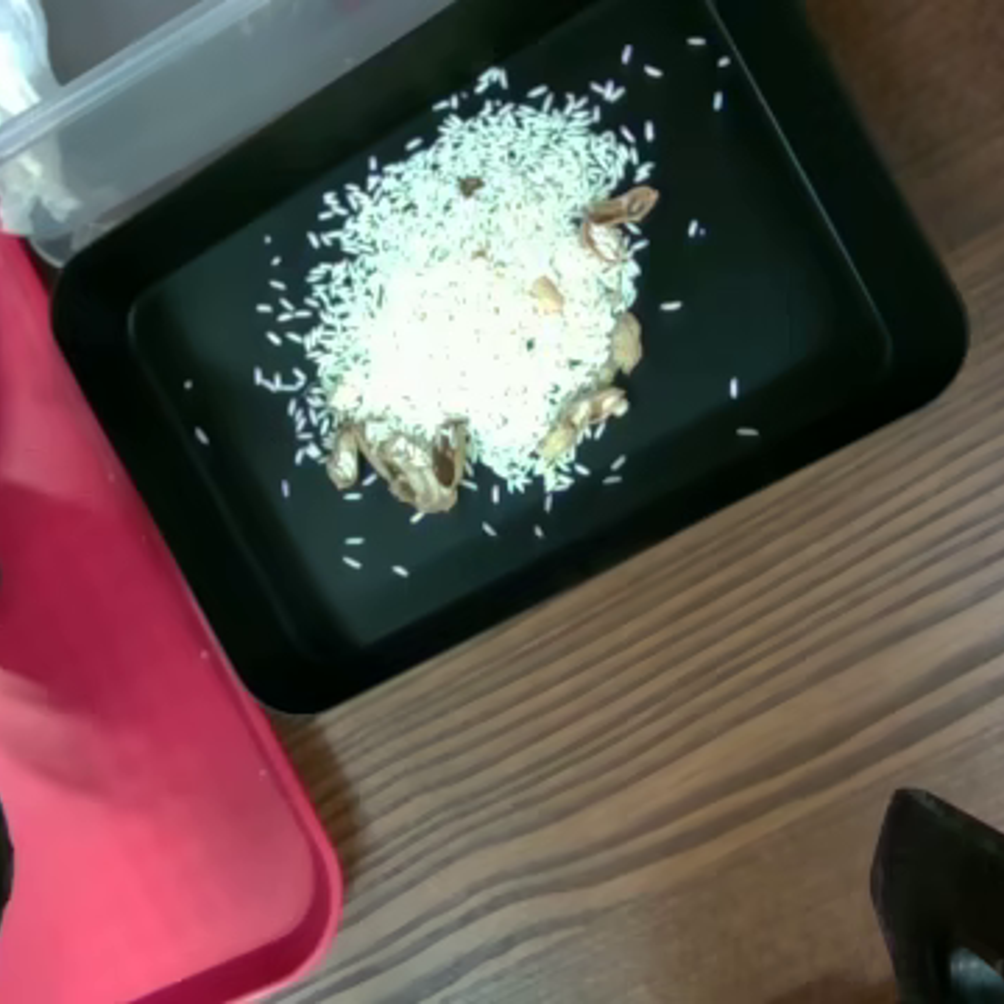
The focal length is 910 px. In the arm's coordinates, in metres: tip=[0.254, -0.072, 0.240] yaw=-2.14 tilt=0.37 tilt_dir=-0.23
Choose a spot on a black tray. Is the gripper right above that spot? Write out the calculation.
Black tray: pixel (824, 310)
Spot straight below the gripper: (529, 542)
Offset right in the picture ≈ 0.103 m
Offset up in the picture ≈ 0.085 m
Picture right, in the arm's axes = (cos(yaw), sin(yaw)) = (cos(-2.14), sin(-2.14)) = (-0.539, -0.842)
Picture up, in the arm's axes = (-sin(yaw), cos(yaw)) = (0.842, -0.539)
Move = offset right × picture right + offset up × picture up = 0.103 × (-0.539, -0.842) + 0.085 × (0.842, -0.539) = (0.016, -0.133) m
Goal = tip + move = (0.254, -0.072) + (0.016, -0.133) = (0.270, -0.205) m
Length of the move = √(0.016² + (-0.133)²) = 0.134 m
Lined up (within 0.02 m)? 0.134 ≥ 0.02, so no
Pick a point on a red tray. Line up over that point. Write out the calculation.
Red tray: pixel (179, 882)
Spot straight below the gripper: (529, 542)
Offset right in the picture ≈ -0.144 m
Offset up in the picture ≈ -0.149 m
Picture right, in the arm's axes = (cos(yaw), sin(yaw)) = (cos(-2.14), sin(-2.14)) = (-0.539, -0.842)
Picture up, in the arm's axes = (-sin(yaw), cos(yaw)) = (0.842, -0.539)
Move = offset right × picture right + offset up × picture up = -0.144 × (-0.539, -0.842) + (-0.149) × (0.842, -0.539) = (-0.048, 0.202) m
Goal = tip + move = (0.254, -0.072) + (-0.048, 0.202) = (0.206, 0.130) m
Length of the move = √((-0.048)² + 0.202²) = 0.208 m
Lined up to begin with (within 0.02 m)? 0.208 ≥ 0.02, so no
